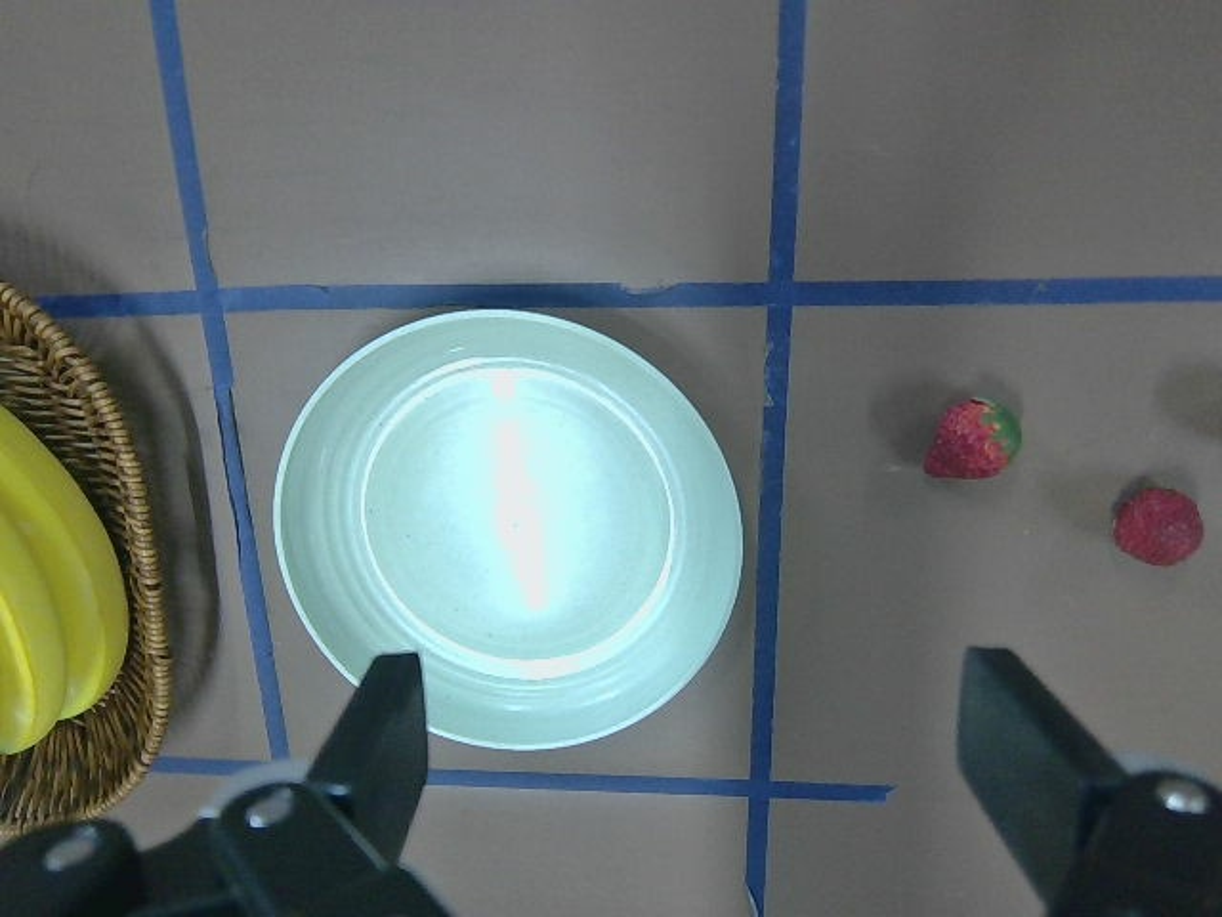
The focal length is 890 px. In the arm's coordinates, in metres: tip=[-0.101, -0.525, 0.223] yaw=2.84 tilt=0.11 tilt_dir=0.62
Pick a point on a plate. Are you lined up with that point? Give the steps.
Plate: pixel (508, 526)
Spot straight below the gripper: (698, 411)
Offset right in the image ~ -0.082 m
Offset up in the image ~ -0.056 m
Image right, in the arm's axes = (cos(yaw), sin(yaw)) = (cos(2.84), sin(2.84)) = (-0.955, 0.297)
Image up, in the arm's axes = (-sin(yaw), cos(yaw)) = (-0.297, -0.955)
Move = offset right * image right + offset up * image up = -0.082 * (-0.955, 0.297) + (-0.056) * (-0.297, -0.955) = (0.095, 0.029) m
Target = tip + move = (-0.101, -0.525) + (0.095, 0.029) = (-0.006, -0.496) m
Length of the move = sqrt(0.095**2 + 0.029**2) = 0.099 m
Lined up (within 0.02 m)? 0.099 >= 0.02, so no
